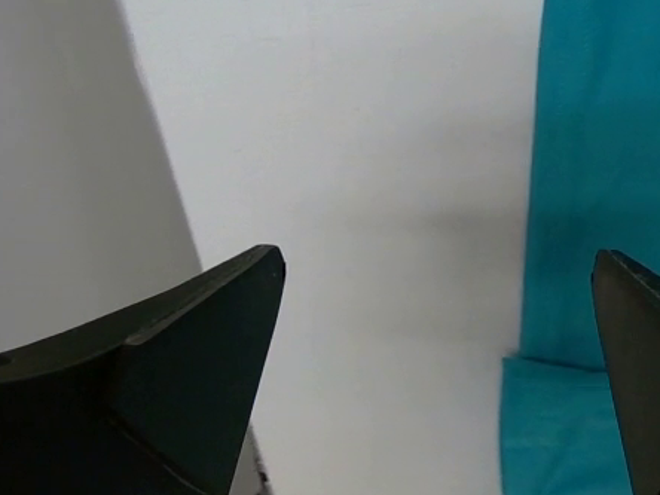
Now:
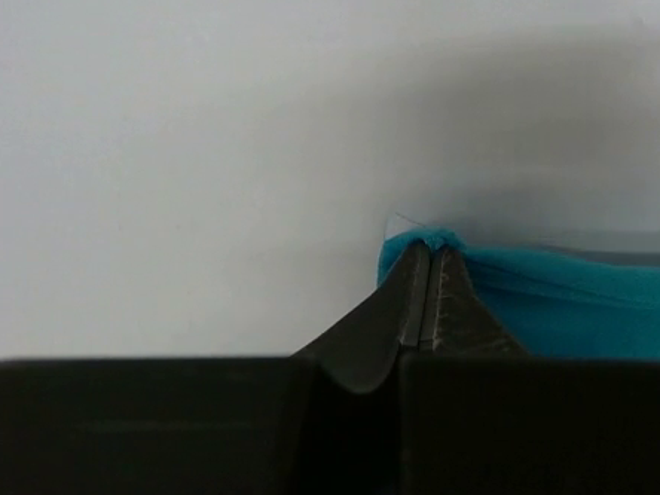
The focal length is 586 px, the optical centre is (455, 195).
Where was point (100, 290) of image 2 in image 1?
[290, 66]
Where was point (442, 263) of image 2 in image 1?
on the gripper
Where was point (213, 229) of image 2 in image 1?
[382, 1]
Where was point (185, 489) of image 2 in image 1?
on the gripper
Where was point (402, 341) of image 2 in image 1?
on the gripper
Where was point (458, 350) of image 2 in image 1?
on the gripper
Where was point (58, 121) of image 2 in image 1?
out of view
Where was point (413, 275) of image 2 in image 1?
on the gripper
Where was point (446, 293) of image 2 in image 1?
on the gripper
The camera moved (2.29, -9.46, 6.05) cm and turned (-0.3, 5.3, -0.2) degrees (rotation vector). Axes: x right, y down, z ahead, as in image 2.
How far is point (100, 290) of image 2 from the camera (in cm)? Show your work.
Same point in image 1: (290, 66)
Lens distortion: small
With the camera's turn undone = (290, 66) rotated by (0.3, -5.3, 0.2) degrees = (230, 58)
Disparity in y = 58 - 290 = -232 px
Pixels from centre = 58 - 195 = -137 px
Depth = (focal length * move down - pixels from centre * move ahead) / disparity = (586 * (-9.46) - (-137) * 6.05) / (-232) = (-5543.56 - (-828.85)) / (-232) = -4714.71 / (-232) = 20.3 cm
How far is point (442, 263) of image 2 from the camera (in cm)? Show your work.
Same point in image 1: it moves with the camera, so can't triangulate
Depth by eye ~ 12.9 cm
